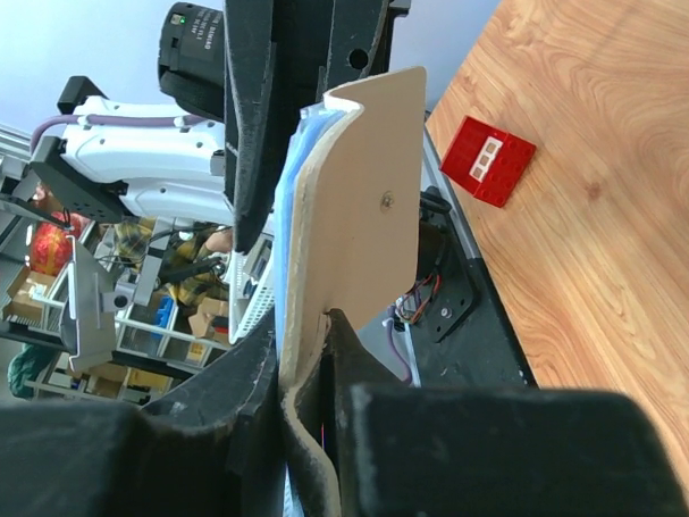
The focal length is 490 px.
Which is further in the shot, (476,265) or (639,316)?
(476,265)

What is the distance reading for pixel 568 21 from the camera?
457 mm

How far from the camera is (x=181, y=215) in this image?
0.48 m

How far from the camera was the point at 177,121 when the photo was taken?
375 mm

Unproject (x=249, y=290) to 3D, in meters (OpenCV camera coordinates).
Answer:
(-0.208, 0.069, 1.053)

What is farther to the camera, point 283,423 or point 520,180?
point 520,180

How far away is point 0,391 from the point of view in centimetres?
442.2

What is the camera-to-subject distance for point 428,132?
674mm

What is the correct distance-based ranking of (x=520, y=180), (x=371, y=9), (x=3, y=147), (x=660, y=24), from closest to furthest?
(x=371, y=9) → (x=660, y=24) → (x=520, y=180) → (x=3, y=147)

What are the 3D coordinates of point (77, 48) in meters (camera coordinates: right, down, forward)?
(-0.370, -0.291, 0.655)

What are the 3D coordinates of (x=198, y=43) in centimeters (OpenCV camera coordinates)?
(-8.3, -12.2, 27.1)

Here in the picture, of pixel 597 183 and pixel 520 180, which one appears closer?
pixel 597 183

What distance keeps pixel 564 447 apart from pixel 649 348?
306mm

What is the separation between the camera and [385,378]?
87 mm

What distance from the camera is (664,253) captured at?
29.8cm

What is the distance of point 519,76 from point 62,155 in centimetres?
44.1

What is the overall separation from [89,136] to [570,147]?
39.7 cm

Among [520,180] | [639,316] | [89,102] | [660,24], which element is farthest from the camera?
[520,180]

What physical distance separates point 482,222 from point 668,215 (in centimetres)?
19.3

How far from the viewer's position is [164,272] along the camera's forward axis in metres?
0.91

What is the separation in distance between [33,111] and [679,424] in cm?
85.1

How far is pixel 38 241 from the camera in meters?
4.33

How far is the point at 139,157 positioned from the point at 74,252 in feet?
1.34
